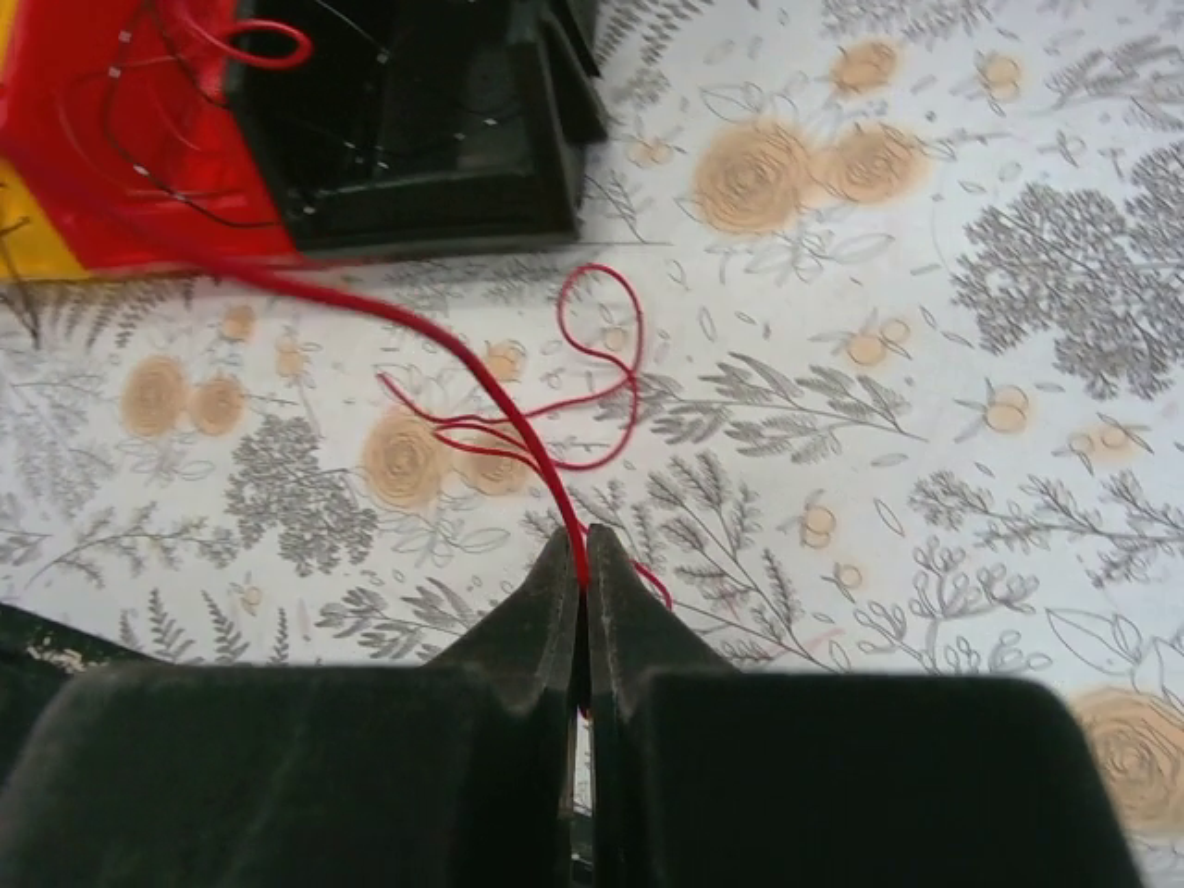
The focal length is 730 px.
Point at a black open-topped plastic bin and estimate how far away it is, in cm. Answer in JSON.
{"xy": [433, 128], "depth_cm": 31.2}
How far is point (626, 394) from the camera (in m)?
0.269
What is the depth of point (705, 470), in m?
0.255
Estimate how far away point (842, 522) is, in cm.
23.8
